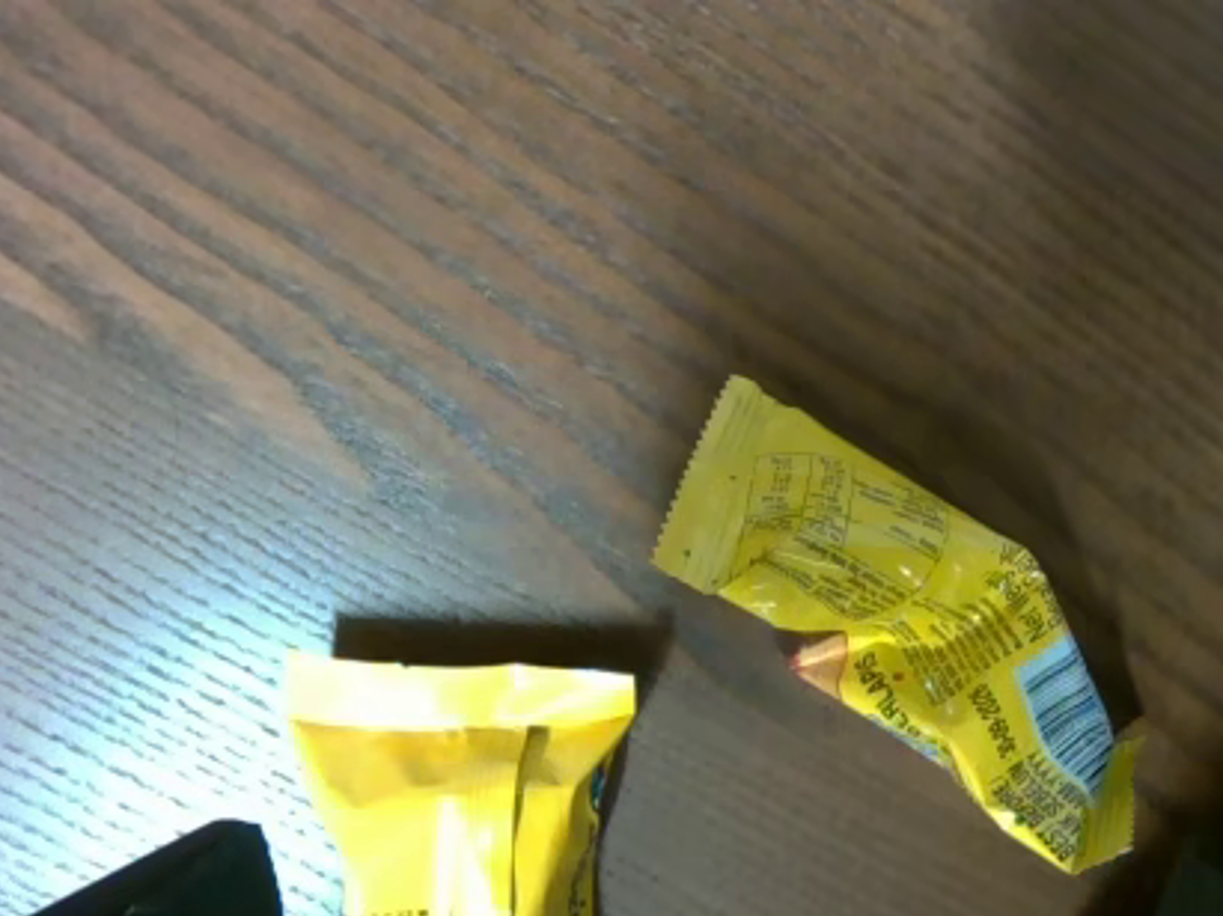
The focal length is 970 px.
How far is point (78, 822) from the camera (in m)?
0.192
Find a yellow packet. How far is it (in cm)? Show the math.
Pixel: (807, 536)
Endpoints: (697, 448), (1131, 777)
Apparent size = √((1131 − 697)² + (777 − 448)²) = 545 px
True size ≈ 10.1 cm
Distance = focal length × true size ÷ apparent size = 970 × 10.1 ÷ 545 = 18.0 cm
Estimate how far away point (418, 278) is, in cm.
18.8
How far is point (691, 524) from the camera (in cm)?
16.2
